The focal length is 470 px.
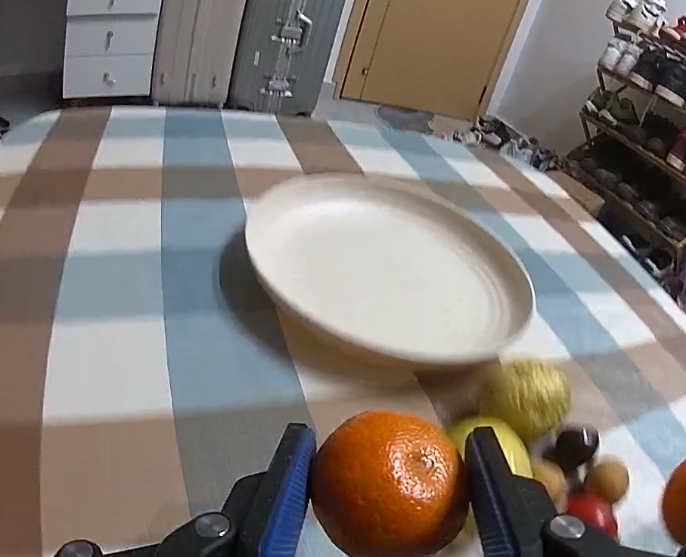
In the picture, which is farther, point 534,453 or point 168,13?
point 168,13

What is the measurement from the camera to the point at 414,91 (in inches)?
94.83

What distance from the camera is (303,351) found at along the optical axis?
9.84 inches

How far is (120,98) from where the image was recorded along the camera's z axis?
1.538m

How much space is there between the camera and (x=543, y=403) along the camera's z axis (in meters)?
0.201

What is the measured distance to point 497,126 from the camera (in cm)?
228.7

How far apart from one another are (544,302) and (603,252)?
18.0 centimetres

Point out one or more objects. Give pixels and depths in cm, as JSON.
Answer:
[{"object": "cream plate", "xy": [387, 274], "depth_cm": 32.0}, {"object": "shoe rack", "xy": [675, 108], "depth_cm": 125.6}]

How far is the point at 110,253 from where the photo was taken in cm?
27.7

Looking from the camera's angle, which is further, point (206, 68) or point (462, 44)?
point (462, 44)

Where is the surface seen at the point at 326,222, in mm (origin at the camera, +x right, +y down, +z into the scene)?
(-13, -42, 349)

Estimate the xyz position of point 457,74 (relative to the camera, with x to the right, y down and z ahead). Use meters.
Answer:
(0.622, -1.169, 2.407)

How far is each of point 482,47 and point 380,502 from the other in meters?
2.719

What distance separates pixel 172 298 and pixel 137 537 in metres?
0.142

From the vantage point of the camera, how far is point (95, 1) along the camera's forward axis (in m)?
1.216

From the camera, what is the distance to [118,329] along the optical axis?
0.230m

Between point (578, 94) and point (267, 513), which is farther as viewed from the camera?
point (578, 94)

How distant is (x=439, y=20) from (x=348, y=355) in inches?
94.86
